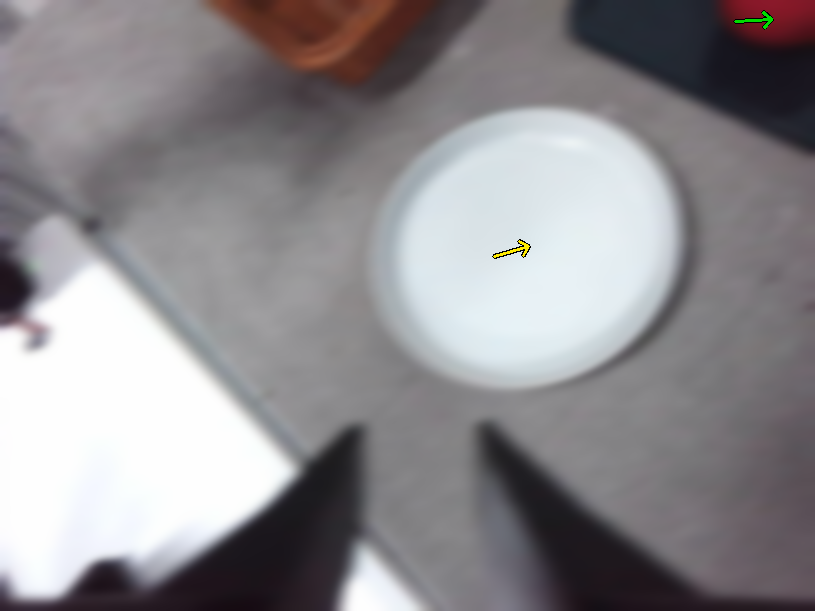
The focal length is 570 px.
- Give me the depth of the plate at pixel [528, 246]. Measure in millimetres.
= 362
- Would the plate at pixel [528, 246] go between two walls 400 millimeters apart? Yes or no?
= yes
